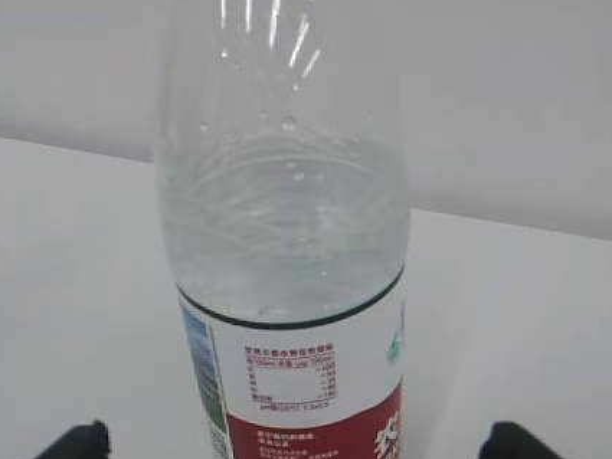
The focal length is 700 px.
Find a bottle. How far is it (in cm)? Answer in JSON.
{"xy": [287, 216], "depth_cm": 16.0}
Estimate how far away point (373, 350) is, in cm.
18.3
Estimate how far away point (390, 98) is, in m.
0.425
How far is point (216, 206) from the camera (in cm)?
16.1
